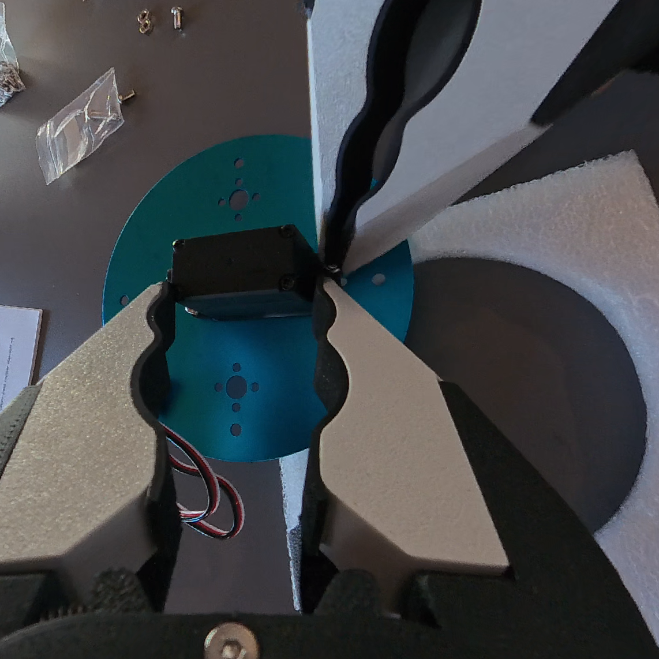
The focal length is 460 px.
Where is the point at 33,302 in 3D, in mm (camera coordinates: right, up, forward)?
(-172, 16, 242)

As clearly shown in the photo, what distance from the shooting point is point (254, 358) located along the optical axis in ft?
0.529

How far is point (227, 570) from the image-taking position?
17.9cm

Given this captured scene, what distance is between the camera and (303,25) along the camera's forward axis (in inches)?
7.76

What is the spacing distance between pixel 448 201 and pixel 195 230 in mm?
96

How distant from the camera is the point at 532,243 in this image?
0.149 metres

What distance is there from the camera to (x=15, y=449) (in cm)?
7.0

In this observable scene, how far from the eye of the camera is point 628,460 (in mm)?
142

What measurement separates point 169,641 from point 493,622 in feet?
0.127

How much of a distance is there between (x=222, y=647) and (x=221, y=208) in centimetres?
14.9

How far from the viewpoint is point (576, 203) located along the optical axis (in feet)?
0.474

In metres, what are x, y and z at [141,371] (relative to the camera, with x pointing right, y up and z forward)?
(-0.040, -0.009, 0.092)

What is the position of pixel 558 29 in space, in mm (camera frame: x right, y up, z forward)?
(39, 53, 91)

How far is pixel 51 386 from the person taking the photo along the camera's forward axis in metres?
0.084

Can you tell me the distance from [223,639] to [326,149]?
0.359 ft

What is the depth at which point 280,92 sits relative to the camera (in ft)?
0.646
